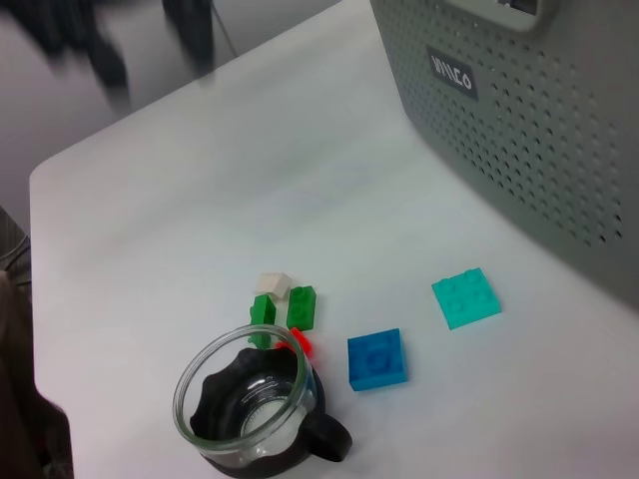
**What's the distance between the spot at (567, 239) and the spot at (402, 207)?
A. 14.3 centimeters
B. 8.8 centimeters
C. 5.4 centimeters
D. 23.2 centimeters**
A. 14.3 centimeters

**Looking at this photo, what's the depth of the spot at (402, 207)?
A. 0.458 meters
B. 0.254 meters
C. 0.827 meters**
A. 0.458 meters

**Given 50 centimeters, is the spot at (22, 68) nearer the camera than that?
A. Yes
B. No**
B. No

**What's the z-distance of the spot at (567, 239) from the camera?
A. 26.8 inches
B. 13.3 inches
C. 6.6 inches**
B. 13.3 inches

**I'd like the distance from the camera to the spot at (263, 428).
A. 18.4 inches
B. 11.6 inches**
B. 11.6 inches

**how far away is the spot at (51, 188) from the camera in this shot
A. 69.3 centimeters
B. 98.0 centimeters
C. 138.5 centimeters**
A. 69.3 centimeters

